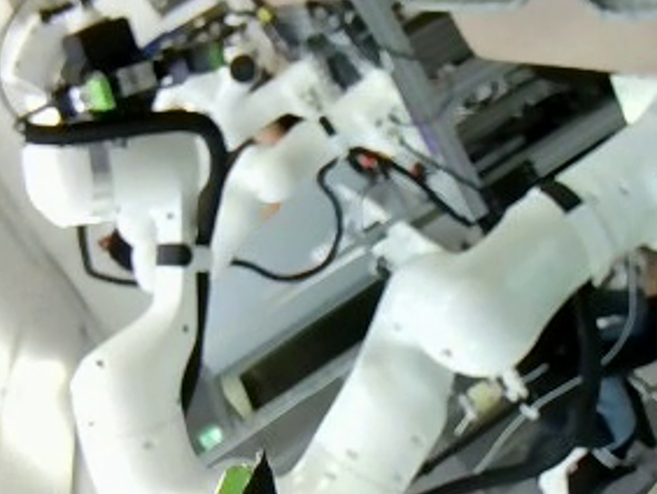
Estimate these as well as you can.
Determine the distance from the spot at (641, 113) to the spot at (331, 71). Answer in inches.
About 50.9in apart.
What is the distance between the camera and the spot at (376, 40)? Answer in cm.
Approximately 185.3cm.
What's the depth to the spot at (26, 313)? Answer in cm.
I'd estimate 499.3cm.
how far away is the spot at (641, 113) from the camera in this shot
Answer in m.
I'd say 0.944m.
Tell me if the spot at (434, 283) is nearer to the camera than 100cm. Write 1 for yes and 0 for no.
1
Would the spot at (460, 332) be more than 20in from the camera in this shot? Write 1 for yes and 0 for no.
1
